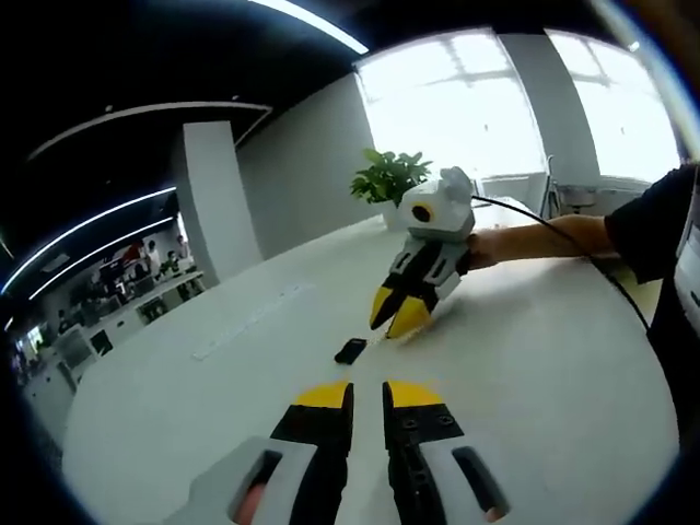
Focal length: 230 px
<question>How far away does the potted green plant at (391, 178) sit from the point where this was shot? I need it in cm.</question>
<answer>The depth is 86.6cm.</answer>
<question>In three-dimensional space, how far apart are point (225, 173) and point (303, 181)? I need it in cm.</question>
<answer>It comes to 103.3cm.</answer>
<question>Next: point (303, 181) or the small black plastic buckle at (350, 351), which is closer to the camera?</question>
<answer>The small black plastic buckle at (350, 351), I think.</answer>
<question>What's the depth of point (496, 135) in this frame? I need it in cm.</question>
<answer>Estimated at 160.1cm.</answer>
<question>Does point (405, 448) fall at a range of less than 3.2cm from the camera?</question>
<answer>No.</answer>
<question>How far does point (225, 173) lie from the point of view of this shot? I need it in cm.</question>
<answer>230.7cm, roughly.</answer>
